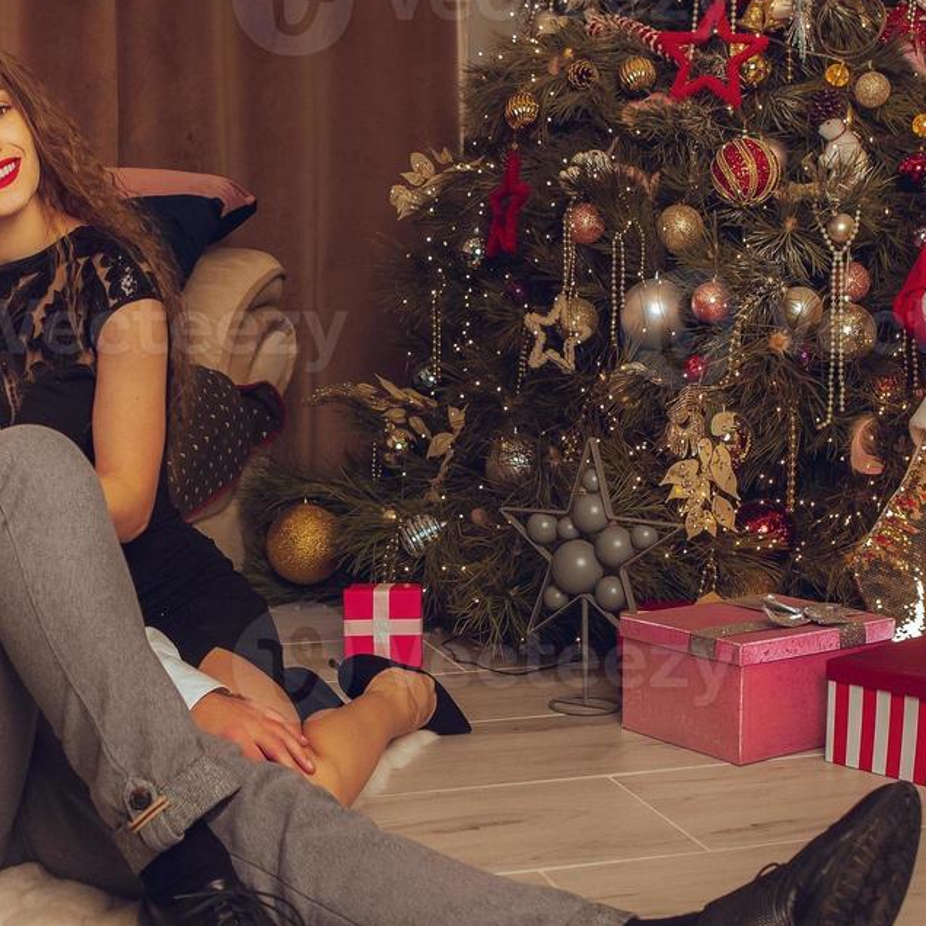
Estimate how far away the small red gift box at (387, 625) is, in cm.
219.7
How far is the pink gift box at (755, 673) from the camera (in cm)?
196.2
